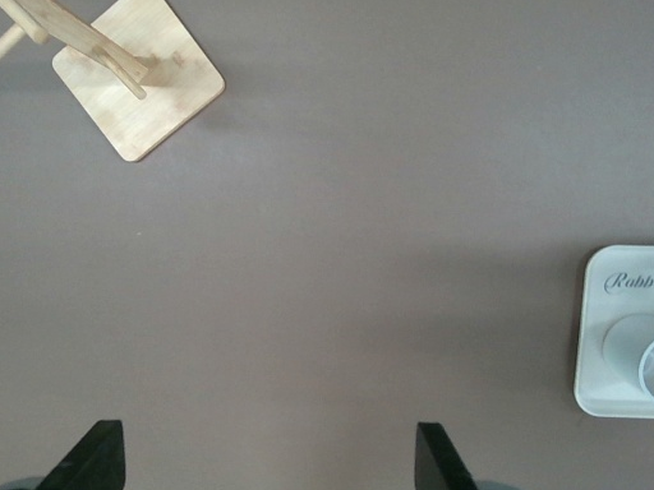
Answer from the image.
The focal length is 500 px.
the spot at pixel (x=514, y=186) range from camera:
62.7cm
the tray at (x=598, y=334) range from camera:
64.1cm
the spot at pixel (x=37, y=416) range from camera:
65.5cm
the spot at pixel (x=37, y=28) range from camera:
28.8cm
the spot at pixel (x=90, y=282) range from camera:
63.8cm
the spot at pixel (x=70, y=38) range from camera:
43.3cm
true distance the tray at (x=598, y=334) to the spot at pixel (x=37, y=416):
75.8cm
